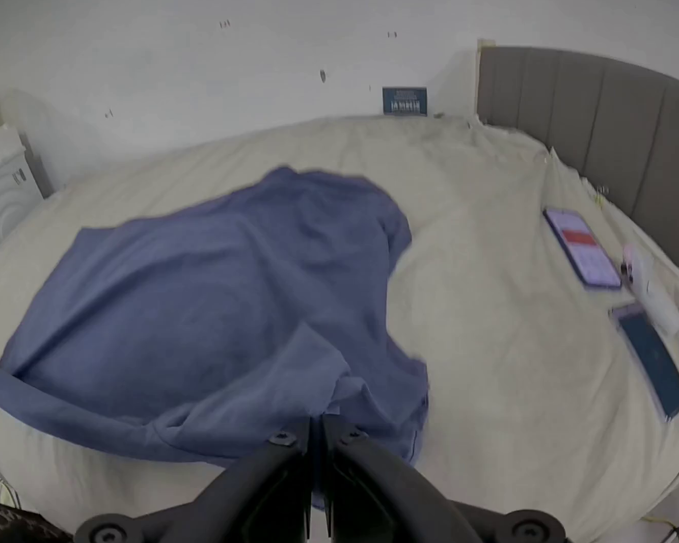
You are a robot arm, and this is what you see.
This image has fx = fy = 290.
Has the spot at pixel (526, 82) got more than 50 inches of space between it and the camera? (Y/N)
N.
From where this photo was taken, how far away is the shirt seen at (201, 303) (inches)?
Roughly 11.7 inches.
